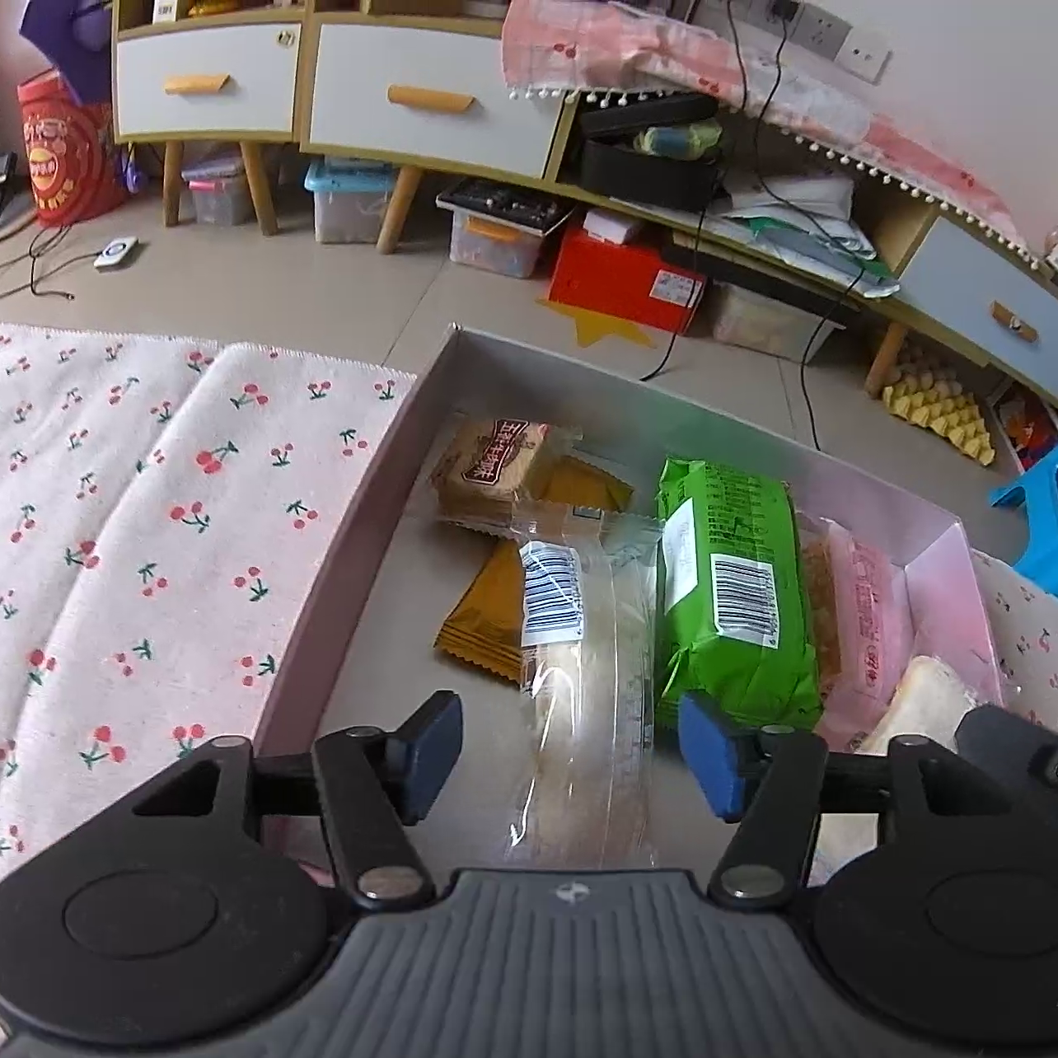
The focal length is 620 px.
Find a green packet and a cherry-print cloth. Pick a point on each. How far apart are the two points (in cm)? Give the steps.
Green packet: at (728, 594), depth ≈ 18.5 cm
Cherry-print cloth: at (106, 528), depth ≈ 18.5 cm
Gap in the image plane ≈ 22.6 cm
Depth gap = 18.5 − 18.5 = 0.0 cm
Straight-line distance = √(gap in the image plane² + depth gap²) = √(22.6² + 0.0²) = 22.6 cm
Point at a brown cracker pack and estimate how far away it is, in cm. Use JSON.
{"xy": [493, 470], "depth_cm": 20.8}
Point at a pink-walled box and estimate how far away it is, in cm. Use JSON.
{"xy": [345, 561], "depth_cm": 16.7}
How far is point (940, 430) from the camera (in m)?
0.992
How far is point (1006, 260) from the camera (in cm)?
68.7
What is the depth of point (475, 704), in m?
0.191
